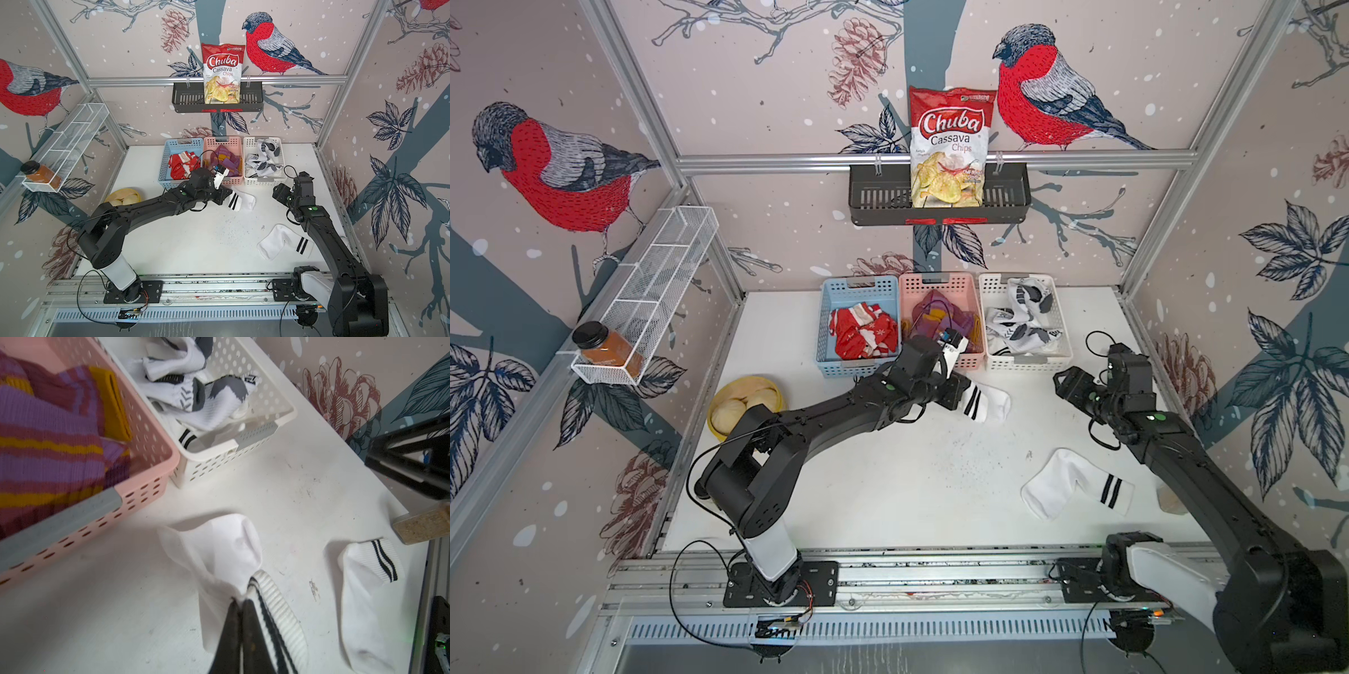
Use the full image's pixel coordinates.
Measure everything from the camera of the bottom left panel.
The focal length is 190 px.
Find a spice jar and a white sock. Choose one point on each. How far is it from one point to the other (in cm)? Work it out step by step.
Spice jar: pixel (432, 526), depth ≈ 35.3 cm
White sock: pixel (224, 552), depth ≈ 24.3 cm
Gap across the image ≈ 38.0 cm
Depth gap = 35.3 - 24.3 = 11.0 cm
Straight-line distance = √(gap across the image² + depth gap²) = √(38.0² + 11.0²) = 39.6 cm
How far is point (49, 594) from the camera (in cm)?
16.9
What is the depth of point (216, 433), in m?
0.319
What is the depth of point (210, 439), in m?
0.307
